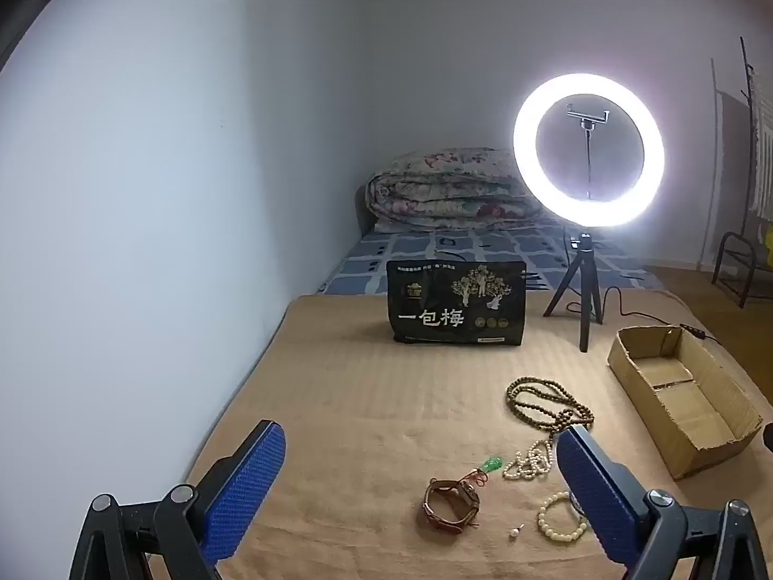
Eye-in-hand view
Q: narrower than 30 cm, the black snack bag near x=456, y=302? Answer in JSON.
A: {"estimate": true}
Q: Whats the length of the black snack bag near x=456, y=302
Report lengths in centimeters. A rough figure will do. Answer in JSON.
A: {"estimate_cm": 24}
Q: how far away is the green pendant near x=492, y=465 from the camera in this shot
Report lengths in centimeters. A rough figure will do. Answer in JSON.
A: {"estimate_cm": 36}
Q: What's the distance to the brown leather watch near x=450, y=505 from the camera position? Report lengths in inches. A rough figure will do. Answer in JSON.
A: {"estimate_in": 13}
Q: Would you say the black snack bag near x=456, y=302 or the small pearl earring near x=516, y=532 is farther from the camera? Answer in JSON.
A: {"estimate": "black snack bag"}
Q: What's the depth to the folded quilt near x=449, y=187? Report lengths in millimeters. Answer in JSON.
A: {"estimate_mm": 1185}
